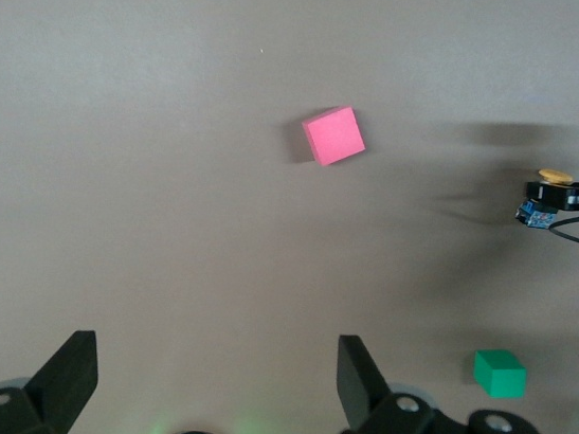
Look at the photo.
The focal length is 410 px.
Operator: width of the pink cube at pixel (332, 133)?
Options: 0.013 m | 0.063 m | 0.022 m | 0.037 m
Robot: 0.063 m
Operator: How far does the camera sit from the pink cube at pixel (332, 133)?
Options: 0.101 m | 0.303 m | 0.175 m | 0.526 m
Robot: 0.526 m
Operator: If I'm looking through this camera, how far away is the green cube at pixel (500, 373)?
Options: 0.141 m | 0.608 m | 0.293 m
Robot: 0.608 m
